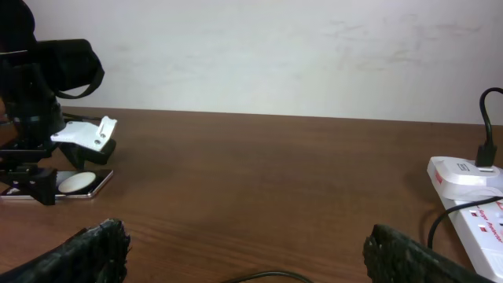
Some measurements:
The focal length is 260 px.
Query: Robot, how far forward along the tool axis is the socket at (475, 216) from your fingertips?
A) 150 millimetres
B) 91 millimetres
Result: A
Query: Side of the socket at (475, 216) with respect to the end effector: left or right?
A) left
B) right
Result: B
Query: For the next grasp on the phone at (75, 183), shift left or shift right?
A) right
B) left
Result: B
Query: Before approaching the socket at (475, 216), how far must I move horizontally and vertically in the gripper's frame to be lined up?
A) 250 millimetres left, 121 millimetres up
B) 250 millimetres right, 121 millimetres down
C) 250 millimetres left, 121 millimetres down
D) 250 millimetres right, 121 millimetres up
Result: B
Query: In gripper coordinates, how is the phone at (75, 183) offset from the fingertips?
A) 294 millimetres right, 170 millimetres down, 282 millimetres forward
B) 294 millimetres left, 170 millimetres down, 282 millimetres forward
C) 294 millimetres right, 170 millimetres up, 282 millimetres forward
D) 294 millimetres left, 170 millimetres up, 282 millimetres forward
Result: B
